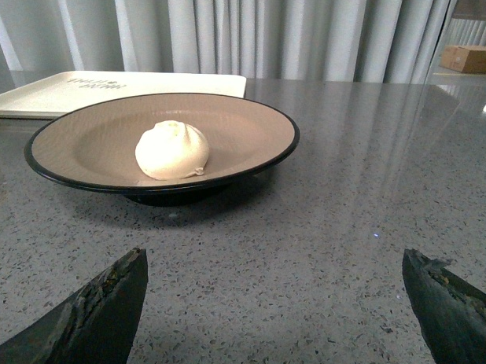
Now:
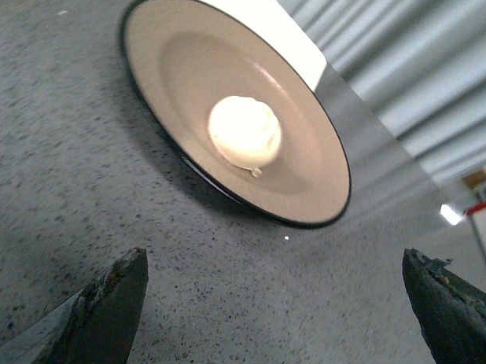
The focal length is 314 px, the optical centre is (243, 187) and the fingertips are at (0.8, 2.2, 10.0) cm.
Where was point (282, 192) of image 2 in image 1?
[234, 165]
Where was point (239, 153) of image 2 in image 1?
[173, 166]
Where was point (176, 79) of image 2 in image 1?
[101, 159]
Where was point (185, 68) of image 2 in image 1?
[107, 149]
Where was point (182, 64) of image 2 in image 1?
[103, 148]
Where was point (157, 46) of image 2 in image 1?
[67, 148]
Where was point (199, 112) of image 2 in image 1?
[132, 167]
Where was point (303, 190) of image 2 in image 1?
[251, 155]
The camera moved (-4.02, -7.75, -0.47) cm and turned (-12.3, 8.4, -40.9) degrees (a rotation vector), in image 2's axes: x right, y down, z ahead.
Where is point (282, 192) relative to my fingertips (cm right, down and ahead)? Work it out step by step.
In image 1: (234, 165)
Lens distortion: small
With the camera's turn undone = (234, 165) rotated by (12.3, -8.4, 40.9) degrees = (231, 83)
Disparity in y = 83 - 192 = -109 px
Pixels from centre = 83 - 187 = -104 px
Depth = (focal length * move down - pixels from centre * move ahead) / disparity = (314 * (-7.75) - (-104) * (-0.47)) / (-109) = (-2433.5 - 48.88) / (-109) = -2482.38 / (-109) = 22.8 cm
Right of the camera = (x - centre x) * depth / focal length = (282 - 243) * 22.8 / 314 = 2.8 cm
Down from the camera = (y - centre y) * depth / focal length = (192 - 187) * 22.8 / 314 = 0.4 cm
Offset = (right, down, depth) - fingertips = (2.8, 0.4, 22.8) - (0.8, 2.2, 10.0) = (2.0, -1.8, 12.8) cm
Between the fingers? no
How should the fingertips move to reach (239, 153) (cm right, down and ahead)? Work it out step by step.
In image 1: (173, 166)
Lens distortion: small
With the camera's turn undone = (173, 166) rotated by (12.3, -8.4, 40.9) degrees = (180, 37)
Disparity in y = 37 - 153 = -116 px
Pixels from centre = 37 - 187 = -150 px
Depth = (focal length * move down - pixels from centre * move ahead) / disparity = (314 * (-7.75) - (-150) * (-0.47)) / (-116) = (-2433.5 - 70.5) / (-116) = -2504 / (-116) = 21.6 cm
Right of the camera = (x - centre x) * depth / focal length = (239 - 243) * 21.6 / 314 = -0.3 cm
Down from the camera = (y - centre y) * depth / focal length = (153 - 187) * 21.6 / 314 = -2.3 cm
Offset = (right, down, depth) - fingertips = (-0.3, -2.3, 21.6) - (0.8, 2.2, 10.0) = (-1.1, -4.5, 11.6) cm
Between the fingers? no
